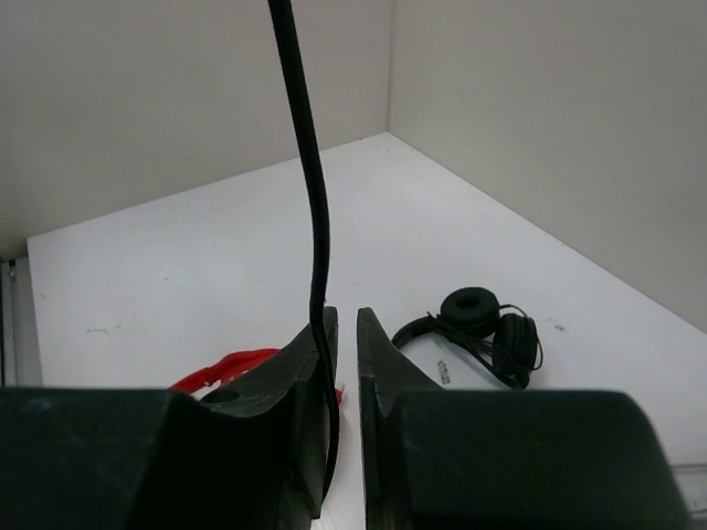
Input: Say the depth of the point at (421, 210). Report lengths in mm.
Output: 731mm
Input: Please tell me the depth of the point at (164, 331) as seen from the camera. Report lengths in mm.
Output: 534mm
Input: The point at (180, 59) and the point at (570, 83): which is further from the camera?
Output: the point at (180, 59)
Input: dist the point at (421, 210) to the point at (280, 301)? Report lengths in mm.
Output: 296mm
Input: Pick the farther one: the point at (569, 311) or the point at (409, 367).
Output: the point at (569, 311)
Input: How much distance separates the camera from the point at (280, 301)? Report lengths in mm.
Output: 572mm
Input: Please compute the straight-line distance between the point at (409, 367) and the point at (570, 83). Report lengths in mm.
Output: 591mm
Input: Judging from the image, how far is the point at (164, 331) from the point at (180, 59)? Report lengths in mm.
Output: 408mm
